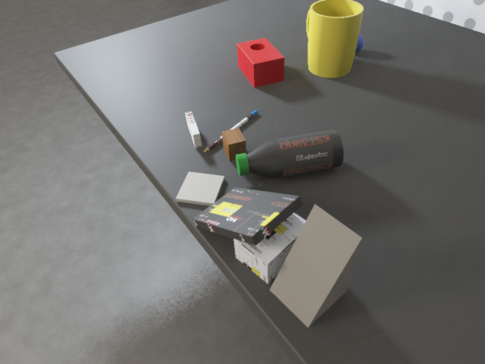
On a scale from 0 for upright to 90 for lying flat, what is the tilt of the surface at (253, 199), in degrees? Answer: 61
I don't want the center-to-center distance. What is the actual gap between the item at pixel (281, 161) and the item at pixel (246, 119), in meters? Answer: 0.069
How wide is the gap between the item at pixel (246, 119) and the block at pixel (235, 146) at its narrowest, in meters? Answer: 0.011
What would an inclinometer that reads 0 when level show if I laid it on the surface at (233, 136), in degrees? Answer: 0
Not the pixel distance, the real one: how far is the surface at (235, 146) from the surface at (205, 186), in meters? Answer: 0.076
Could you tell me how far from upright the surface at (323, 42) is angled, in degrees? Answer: 1
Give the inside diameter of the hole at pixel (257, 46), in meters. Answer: 0.030
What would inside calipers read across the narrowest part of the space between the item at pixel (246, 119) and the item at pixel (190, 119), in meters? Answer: 0.011
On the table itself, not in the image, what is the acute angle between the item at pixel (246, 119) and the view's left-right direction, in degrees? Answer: 51
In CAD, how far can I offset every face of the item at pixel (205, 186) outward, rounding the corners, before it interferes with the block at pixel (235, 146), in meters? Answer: 0.039
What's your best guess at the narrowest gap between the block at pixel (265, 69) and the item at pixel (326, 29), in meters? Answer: 0.059
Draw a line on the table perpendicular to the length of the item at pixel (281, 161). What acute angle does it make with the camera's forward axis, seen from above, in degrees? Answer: 12
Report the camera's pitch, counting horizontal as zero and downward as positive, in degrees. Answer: 44
